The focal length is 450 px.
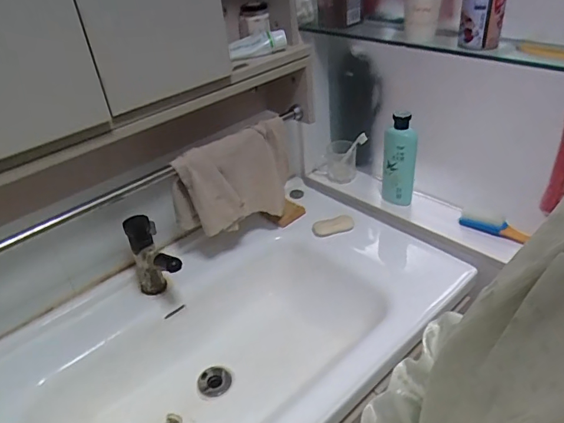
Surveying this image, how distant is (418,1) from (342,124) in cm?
37.6

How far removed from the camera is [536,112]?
81.3 centimetres

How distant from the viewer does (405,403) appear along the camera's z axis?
339 millimetres

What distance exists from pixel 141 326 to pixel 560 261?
0.78 m

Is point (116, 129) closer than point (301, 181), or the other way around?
point (116, 129)

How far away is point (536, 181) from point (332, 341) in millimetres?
509

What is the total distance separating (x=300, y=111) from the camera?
89.0 cm

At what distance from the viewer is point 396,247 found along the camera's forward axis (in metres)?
1.00

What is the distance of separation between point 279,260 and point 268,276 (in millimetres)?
44

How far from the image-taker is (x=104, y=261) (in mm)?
899

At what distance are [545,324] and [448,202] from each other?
2.492 ft

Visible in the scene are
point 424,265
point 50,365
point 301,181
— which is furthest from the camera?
point 301,181

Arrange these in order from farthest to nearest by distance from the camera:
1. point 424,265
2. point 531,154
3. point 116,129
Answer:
point 424,265, point 531,154, point 116,129

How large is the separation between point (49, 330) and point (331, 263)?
57.1cm

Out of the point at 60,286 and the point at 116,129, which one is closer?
the point at 116,129

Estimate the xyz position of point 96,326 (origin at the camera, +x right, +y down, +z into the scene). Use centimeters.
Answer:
(-34.0, 21.1, 83.3)

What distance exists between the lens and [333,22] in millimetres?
889

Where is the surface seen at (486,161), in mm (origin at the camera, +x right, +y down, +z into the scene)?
(391, -95, 869)

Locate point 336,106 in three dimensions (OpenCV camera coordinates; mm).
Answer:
(138, -265, 1153)

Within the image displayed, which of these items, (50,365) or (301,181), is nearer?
(50,365)

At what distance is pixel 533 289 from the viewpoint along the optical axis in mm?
233

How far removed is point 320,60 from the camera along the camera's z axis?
38.47 inches

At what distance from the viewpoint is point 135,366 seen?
2.753ft
